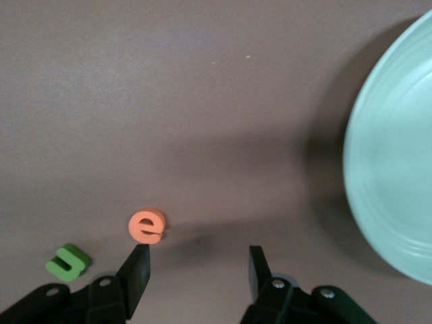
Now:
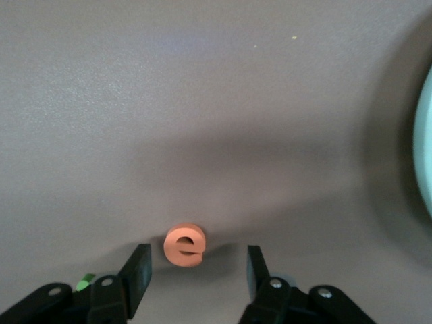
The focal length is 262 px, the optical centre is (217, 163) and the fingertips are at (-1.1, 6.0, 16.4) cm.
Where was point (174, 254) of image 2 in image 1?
[137, 232]
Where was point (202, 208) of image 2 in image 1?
[163, 196]
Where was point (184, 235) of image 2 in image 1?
[146, 218]
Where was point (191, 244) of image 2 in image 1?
[151, 225]
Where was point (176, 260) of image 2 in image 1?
[138, 238]
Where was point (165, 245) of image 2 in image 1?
[130, 224]
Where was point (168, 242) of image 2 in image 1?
[132, 222]
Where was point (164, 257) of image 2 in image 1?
[128, 234]
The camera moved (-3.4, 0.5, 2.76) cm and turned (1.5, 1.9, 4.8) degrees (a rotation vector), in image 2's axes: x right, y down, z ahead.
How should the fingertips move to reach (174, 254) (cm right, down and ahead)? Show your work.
Same point in image 1: (137, 232)
Lens distortion: small
Without the rotation = (137, 232) rotated by (-1.5, -1.9, -4.8) degrees = (133, 247)
Shift in x = 133 - 174 = -41 px
Pixels from centre = 133 - 217 = -84 px
Depth = (focal length * move right - pixels from centre * move ahead) / shift = (262 * (-3.4) - (-84) * 2.76) / (-41) = (-890.8 - (-231.84)) / (-41) = -658.96 / (-41) = 16.1 cm
Right of the camera = (x - centre x) * depth / focal length = (174 - 217) * 16.1 / 262 = -2.6 cm
Down from the camera = (y - centre y) * depth / focal length = (254 - 163) * 16.1 / 262 = 5.6 cm
Offset = (right, down, depth) - fingertips = (-2.6, 5.6, 16.1) - (-1.1, 6.0, 16.4) = (-1.5, -0.4, -0.3) cm
Between the fingers? yes
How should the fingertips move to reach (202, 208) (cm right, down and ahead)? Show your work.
Same point in image 1: (163, 196)
Lens distortion: small
Without the rotation = (163, 196) rotated by (-1.5, -1.9, -4.8) degrees = (157, 208)
Shift in x = 157 - 202 = -45 px
Pixels from centre = 157 - 217 = -60 px
Depth = (focal length * move right - pixels from centre * move ahead) / shift = (262 * (-3.4) - (-60) * 2.76) / (-45) = (-890.8 - (-165.6)) / (-45) = -725.2 / (-45) = 16.1 cm
Right of the camera = (x - centre x) * depth / focal length = (202 - 217) * 16.1 / 262 = -0.9 cm
Down from the camera = (y - centre y) * depth / focal length = (208 - 163) * 16.1 / 262 = 2.8 cm
Offset = (right, down, depth) - fingertips = (-0.9, 2.8, 16.1) - (-1.1, 6.0, 16.4) = (0.2, -3.2, -0.3) cm
Between the fingers? no
